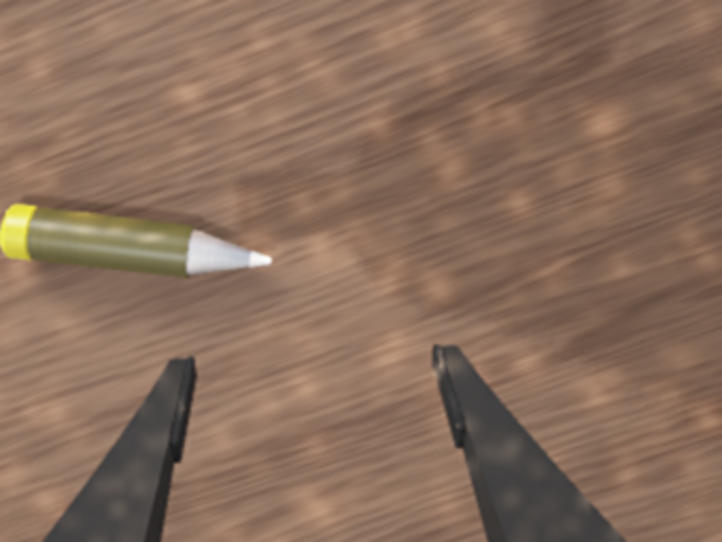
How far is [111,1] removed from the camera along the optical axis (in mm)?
214

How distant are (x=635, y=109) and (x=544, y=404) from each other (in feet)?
0.38

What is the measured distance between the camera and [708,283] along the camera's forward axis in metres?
0.27

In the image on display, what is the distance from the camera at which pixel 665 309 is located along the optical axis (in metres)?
0.27

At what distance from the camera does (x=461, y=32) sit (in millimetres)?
228

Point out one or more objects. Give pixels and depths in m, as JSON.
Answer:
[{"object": "marker", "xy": [117, 243], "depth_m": 0.223}]

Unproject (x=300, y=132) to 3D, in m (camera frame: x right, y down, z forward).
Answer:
(-0.021, -0.047, 0.234)

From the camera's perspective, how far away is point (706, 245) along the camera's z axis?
10.30 inches

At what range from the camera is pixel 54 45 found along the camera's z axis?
0.22 metres

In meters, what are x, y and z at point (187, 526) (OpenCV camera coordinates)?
(-0.070, 0.102, 0.282)

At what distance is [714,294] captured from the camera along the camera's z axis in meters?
0.27

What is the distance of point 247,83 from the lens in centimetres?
22.7
